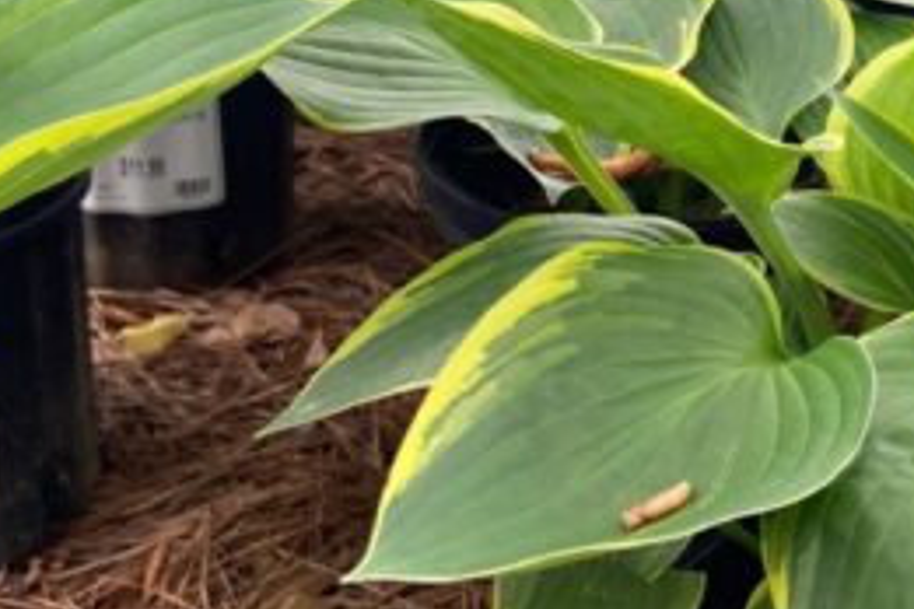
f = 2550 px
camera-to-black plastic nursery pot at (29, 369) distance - 1.043m
